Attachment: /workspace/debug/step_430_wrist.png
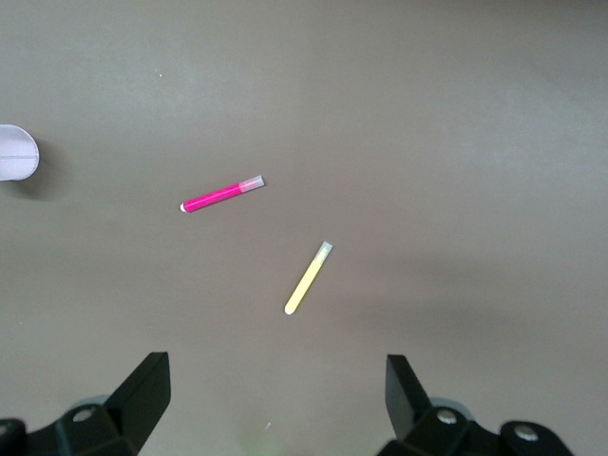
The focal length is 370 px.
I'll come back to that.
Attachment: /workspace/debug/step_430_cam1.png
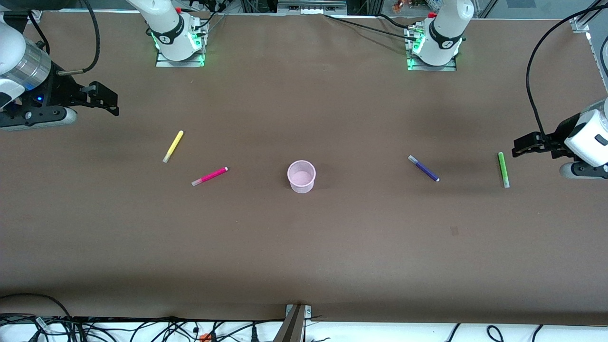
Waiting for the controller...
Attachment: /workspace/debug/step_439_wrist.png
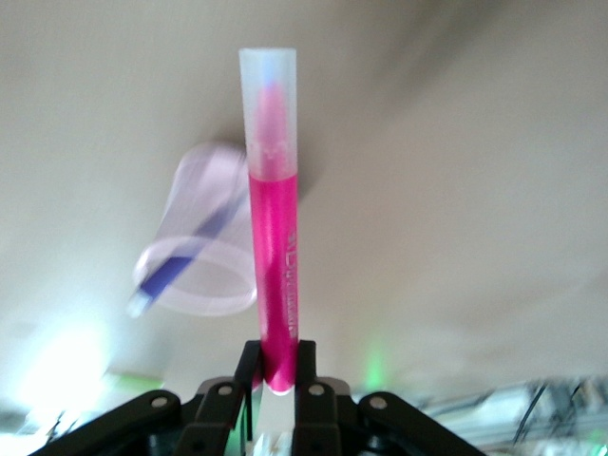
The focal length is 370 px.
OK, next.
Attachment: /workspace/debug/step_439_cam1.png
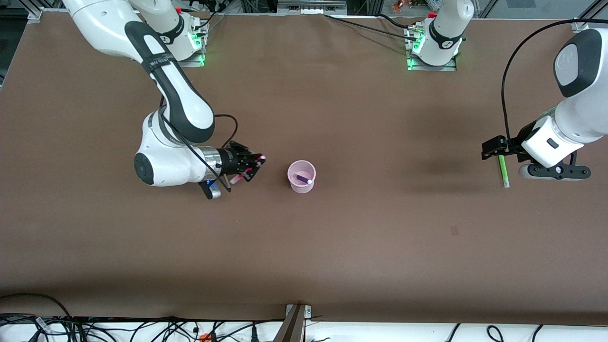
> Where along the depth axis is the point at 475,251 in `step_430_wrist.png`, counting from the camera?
Along the camera's viewing axis, the point at 475,251 in `step_430_wrist.png` is 22.8 inches out.
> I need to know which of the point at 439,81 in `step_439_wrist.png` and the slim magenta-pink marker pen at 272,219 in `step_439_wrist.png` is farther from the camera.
Ranking the point at 439,81 in `step_439_wrist.png` and the slim magenta-pink marker pen at 272,219 in `step_439_wrist.png` by depth, the farther comes out as the point at 439,81 in `step_439_wrist.png`.
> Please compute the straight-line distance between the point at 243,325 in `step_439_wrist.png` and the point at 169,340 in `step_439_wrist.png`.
The point at 243,325 in `step_439_wrist.png` and the point at 169,340 in `step_439_wrist.png` sit about 6.0 inches from each other.
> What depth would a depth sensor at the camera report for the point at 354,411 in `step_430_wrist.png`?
From where the picture was taken, the point at 354,411 in `step_430_wrist.png` is about 25.1 inches away.
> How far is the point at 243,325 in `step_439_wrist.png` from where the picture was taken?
The point at 243,325 in `step_439_wrist.png` sits 21.7 inches from the camera.
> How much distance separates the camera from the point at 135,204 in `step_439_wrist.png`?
Seen from the camera, the point at 135,204 in `step_439_wrist.png` lies at a depth of 13.6 inches.
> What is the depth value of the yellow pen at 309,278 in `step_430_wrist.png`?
The camera sees the yellow pen at 309,278 in `step_430_wrist.png` at a depth of 23.0 inches.
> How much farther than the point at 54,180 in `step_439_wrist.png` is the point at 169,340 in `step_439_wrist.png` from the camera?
The difference in camera distance, the point at 169,340 in `step_439_wrist.png` minus the point at 54,180 in `step_439_wrist.png`, is 11.4 inches.
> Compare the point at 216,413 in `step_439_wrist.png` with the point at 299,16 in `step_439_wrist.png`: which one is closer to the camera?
Checking the point at 216,413 in `step_439_wrist.png` against the point at 299,16 in `step_439_wrist.png`, the one with less depth is the point at 216,413 in `step_439_wrist.png`.
